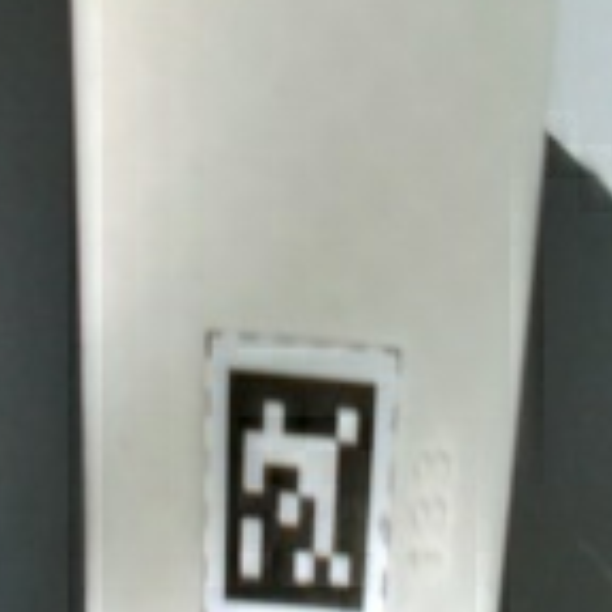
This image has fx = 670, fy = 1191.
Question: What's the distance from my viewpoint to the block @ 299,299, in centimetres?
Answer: Roughly 9.0 centimetres

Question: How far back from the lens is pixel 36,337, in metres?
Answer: Roughly 0.118 metres

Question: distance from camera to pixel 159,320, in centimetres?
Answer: Roughly 8.9 centimetres

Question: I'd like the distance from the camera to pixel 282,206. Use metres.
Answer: Roughly 0.087 metres

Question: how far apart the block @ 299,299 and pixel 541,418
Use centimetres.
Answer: Roughly 5.9 centimetres

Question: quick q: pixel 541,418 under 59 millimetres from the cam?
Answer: No

